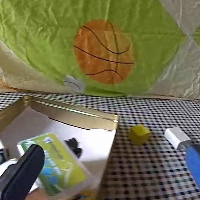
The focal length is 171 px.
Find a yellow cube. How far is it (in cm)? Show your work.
Location: (139, 133)
Endpoints: (132, 143), (144, 126)
Apparent size = √((144 − 132)² + (143 − 126)²) = 21 px
Real size ≈ 3.9 cm
Depth = focal length × real size / apparent size = 171 × 3.9 / 21 = 31.8 cm
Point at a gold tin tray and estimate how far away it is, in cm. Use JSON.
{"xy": [74, 110], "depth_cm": 30.9}
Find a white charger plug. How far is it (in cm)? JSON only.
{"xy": [178, 138], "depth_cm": 30.6}
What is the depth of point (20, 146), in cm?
15.4
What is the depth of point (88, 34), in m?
0.374
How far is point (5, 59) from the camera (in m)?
0.364
